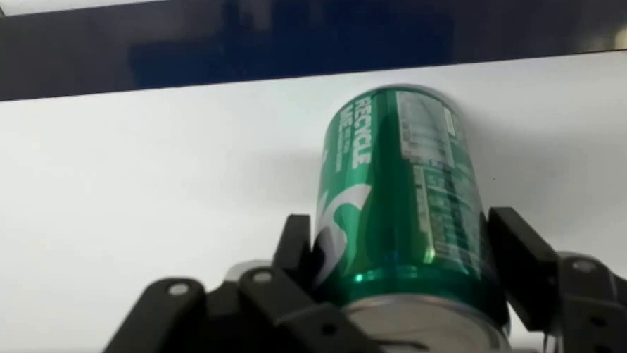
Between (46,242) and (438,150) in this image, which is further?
(46,242)

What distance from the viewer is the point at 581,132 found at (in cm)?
22.0

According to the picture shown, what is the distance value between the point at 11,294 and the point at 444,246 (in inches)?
11.81

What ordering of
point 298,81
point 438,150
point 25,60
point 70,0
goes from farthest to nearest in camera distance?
point 70,0
point 25,60
point 298,81
point 438,150

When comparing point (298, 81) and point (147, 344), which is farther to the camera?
point (298, 81)

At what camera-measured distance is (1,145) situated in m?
0.228

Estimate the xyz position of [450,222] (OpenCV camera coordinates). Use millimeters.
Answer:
(39, 13, 148)

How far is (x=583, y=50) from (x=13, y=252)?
0.987ft

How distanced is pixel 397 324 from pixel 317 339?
0.041m

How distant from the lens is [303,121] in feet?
0.707

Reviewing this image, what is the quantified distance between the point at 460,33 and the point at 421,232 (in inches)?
4.12

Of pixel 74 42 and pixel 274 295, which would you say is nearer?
pixel 274 295

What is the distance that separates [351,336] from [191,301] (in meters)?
0.038

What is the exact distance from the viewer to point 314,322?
98 mm

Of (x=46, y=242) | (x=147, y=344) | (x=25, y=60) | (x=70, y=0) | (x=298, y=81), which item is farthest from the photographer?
(x=70, y=0)

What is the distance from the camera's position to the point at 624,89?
0.204 meters

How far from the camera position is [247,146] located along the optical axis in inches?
8.91

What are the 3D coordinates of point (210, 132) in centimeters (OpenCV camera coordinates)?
(-4.4, -1.9, 22.1)

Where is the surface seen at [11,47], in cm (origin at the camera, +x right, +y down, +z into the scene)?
(-14.1, -6.0, 24.0)

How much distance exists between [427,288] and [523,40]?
12.1cm

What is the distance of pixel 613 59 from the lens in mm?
196

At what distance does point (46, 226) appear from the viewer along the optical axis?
0.271 metres

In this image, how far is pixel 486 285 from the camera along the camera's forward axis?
0.136 m
